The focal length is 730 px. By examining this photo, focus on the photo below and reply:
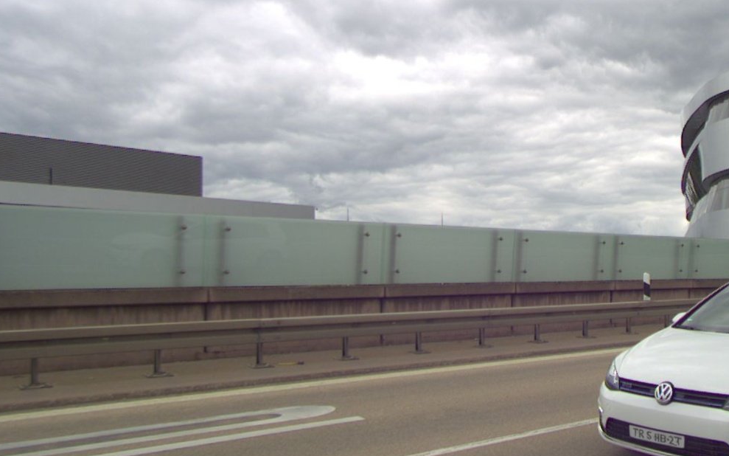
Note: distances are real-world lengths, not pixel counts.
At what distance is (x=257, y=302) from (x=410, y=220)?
3.03 metres

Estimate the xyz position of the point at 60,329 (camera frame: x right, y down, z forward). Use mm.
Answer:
(-3293, 1089, 8656)

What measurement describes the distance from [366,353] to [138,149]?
67.7m

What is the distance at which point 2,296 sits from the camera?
9.53m

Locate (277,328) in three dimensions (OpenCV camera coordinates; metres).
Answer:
(-1.13, 1.29, 10.02)

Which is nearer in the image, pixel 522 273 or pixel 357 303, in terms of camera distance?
pixel 357 303

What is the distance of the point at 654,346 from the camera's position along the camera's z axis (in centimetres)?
541

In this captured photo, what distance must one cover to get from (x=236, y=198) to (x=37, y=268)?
2468 inches

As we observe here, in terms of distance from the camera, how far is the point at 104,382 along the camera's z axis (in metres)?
8.87

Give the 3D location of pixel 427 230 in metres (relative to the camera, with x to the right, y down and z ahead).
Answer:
(1.13, 0.04, 12.89)

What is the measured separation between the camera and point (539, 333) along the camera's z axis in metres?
13.0

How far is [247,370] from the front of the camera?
377 inches

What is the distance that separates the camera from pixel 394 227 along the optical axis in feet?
41.3

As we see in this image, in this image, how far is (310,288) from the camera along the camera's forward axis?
11614mm

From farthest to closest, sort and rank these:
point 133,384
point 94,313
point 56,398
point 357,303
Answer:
1. point 357,303
2. point 94,313
3. point 133,384
4. point 56,398

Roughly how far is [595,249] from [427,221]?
458 cm

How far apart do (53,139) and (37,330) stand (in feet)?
218

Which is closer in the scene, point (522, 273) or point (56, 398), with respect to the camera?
point (56, 398)

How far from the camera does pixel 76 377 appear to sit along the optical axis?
362 inches

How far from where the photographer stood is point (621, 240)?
51.4ft

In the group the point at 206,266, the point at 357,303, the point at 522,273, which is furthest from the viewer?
the point at 522,273

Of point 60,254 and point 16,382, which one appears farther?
point 60,254

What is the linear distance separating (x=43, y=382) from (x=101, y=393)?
3.03 feet
